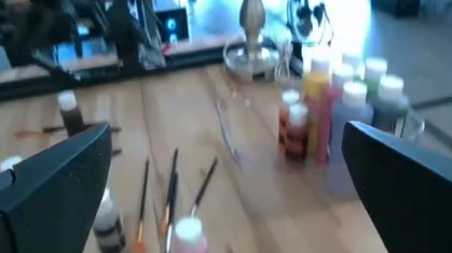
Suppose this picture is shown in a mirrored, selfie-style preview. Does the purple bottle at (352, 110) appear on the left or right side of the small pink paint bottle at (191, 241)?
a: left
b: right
a
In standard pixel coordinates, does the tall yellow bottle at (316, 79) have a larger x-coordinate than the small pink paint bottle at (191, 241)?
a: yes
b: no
a
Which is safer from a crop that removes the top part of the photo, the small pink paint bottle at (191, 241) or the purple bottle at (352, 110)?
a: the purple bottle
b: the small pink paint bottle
b
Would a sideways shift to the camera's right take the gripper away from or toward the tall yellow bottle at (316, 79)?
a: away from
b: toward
b
